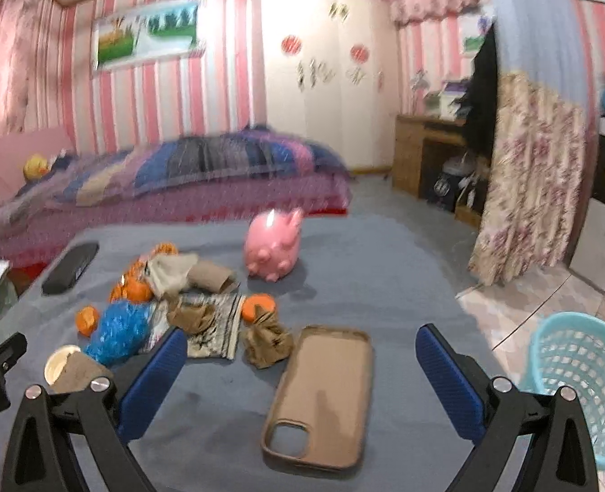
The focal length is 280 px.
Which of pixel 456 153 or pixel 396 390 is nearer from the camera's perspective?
pixel 396 390

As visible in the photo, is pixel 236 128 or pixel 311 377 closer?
pixel 311 377

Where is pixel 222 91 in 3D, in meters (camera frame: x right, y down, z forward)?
(-0.883, -1.715, 2.648)

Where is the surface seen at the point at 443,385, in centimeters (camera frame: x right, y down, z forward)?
(5.0, 4.9, 8.0)

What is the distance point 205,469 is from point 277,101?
8.842 feet

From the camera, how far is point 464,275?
1206mm

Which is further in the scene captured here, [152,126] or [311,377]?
[152,126]

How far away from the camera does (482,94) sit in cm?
119.4

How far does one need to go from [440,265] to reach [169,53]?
126.05 inches

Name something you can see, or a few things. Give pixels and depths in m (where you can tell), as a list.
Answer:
- phone case [322,400]: 0.212 m
- basket [592,382]

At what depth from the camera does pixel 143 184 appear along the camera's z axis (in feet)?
3.48

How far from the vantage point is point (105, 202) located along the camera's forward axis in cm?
99.8

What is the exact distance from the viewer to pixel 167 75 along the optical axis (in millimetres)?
2336

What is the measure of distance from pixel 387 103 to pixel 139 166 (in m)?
2.64

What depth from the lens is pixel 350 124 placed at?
106.26 inches

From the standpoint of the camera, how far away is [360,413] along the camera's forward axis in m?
0.20

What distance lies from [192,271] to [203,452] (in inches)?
9.16

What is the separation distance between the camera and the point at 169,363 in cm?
9.0
